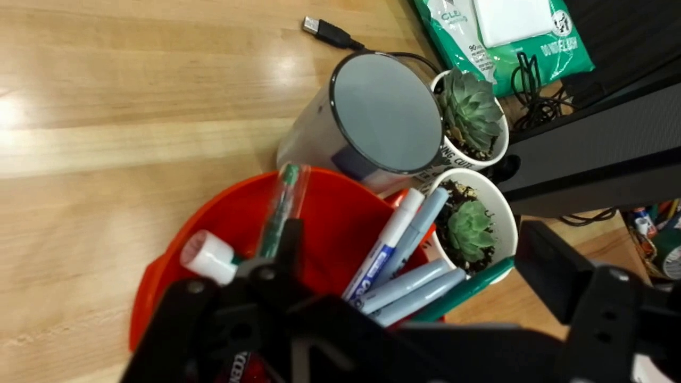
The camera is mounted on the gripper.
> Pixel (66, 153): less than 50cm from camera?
Yep
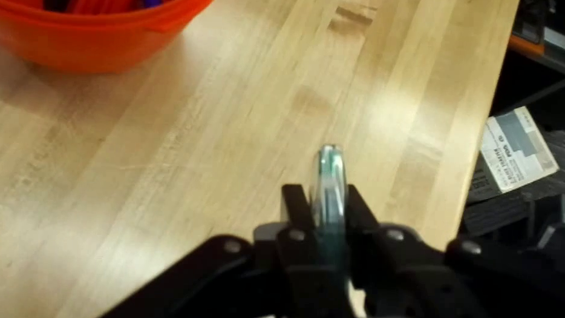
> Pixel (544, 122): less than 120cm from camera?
Nope
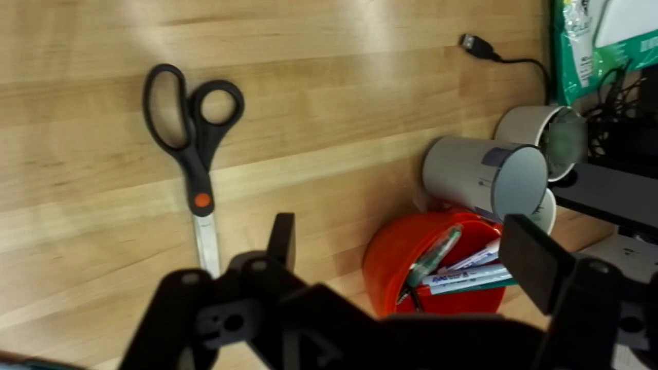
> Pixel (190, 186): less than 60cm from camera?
Yep
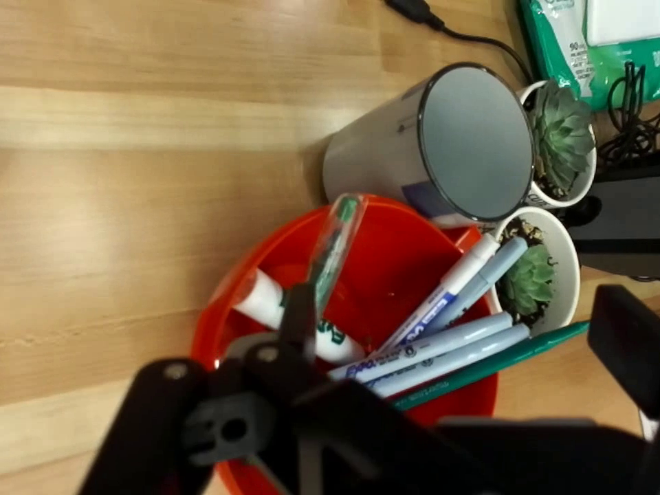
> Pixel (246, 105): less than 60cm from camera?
Yep
